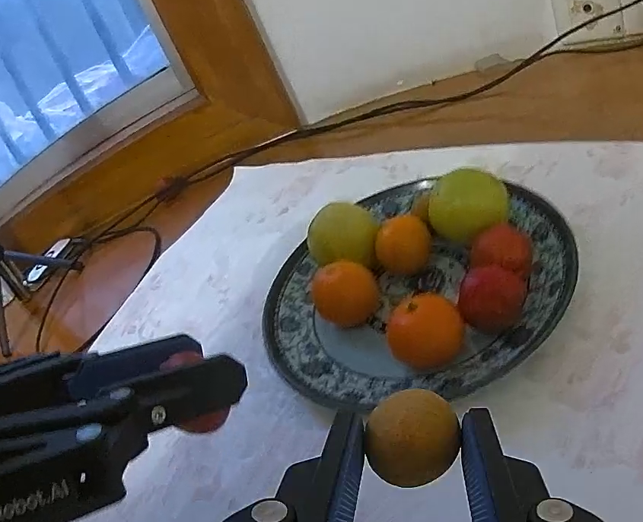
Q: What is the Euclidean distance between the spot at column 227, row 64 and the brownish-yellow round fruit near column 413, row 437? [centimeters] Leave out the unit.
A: 50.7
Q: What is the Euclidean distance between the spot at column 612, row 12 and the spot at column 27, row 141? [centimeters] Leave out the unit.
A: 106.5
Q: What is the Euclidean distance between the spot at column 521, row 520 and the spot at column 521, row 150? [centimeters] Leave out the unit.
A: 31.9
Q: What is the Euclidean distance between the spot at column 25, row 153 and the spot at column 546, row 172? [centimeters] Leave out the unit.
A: 101.4
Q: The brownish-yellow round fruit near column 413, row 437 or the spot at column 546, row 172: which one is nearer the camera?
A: brownish-yellow round fruit near column 413, row 437
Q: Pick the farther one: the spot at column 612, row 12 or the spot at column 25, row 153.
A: spot at column 25, row 153
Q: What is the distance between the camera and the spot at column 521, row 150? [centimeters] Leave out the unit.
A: 33.1
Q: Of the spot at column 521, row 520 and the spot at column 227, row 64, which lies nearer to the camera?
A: spot at column 521, row 520
